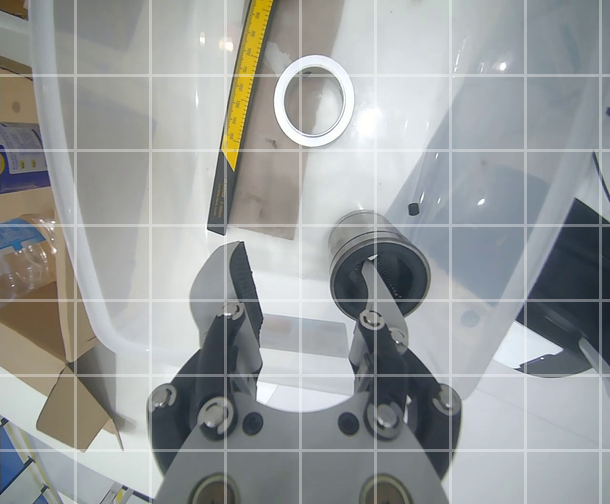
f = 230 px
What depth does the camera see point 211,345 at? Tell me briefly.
Maybe 0.081 metres.
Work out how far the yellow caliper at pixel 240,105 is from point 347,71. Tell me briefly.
approx 0.072 metres
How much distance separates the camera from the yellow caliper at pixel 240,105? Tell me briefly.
Approximately 0.146 metres.
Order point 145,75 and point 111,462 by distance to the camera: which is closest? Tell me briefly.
Going with point 145,75.
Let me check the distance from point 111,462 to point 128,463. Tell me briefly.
I get 0.056 metres.
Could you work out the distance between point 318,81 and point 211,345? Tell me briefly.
That's roughly 0.165 metres.
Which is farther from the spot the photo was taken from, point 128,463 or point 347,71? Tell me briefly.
That's point 128,463.
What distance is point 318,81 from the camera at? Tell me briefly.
Somewhere near 0.143 metres.
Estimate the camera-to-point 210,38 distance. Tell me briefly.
Approximately 0.141 metres.
